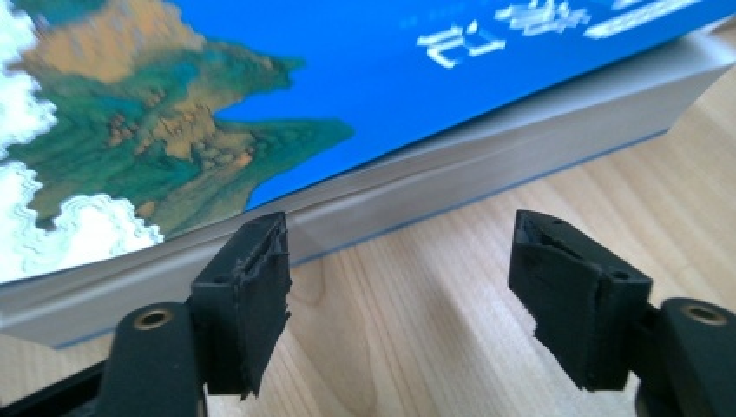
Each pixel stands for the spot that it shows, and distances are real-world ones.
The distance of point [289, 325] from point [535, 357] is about 80 millimeters.
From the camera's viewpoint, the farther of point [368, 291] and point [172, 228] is point [368, 291].
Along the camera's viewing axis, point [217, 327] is 66 millimeters out.
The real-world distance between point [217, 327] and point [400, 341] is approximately 69 millimeters.
